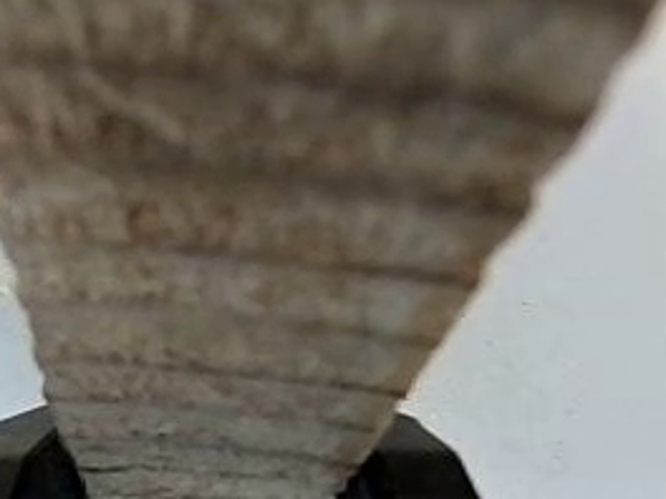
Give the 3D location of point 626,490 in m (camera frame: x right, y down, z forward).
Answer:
(0.044, 0.038, 0.125)

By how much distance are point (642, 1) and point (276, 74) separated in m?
0.018

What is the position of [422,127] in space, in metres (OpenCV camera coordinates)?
(0.005, -0.007, 0.048)

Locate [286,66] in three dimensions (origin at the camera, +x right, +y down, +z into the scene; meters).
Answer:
(-0.003, -0.010, 0.044)

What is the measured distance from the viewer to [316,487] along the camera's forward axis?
0.240 ft

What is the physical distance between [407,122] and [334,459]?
34mm

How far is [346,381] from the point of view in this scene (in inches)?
2.40

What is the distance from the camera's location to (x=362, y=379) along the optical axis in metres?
0.061

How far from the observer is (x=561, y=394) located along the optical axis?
5.26 inches

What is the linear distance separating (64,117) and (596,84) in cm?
3.0

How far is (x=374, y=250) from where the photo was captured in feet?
0.178

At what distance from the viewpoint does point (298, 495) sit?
7.5 centimetres

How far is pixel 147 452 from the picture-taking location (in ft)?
0.227

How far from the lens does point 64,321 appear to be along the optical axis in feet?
0.184

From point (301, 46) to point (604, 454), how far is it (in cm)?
10.5

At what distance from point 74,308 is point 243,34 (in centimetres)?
2.5

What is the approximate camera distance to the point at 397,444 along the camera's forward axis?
7.2cm
